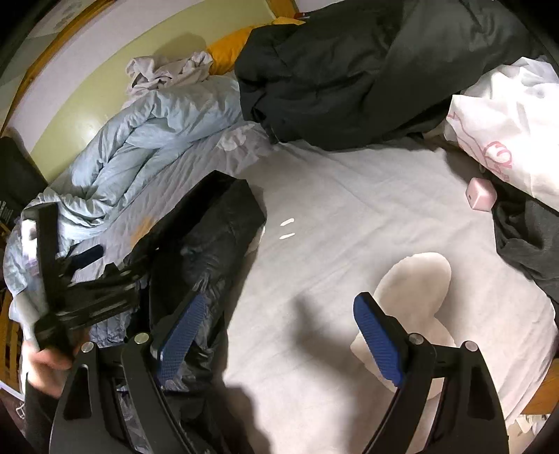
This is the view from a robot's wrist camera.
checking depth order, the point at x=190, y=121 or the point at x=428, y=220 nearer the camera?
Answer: The point at x=428, y=220.
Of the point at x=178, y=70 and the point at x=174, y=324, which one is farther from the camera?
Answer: The point at x=178, y=70.
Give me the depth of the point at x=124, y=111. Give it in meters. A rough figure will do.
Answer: Approx. 0.45 m.
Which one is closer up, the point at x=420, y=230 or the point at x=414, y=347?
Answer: The point at x=414, y=347.
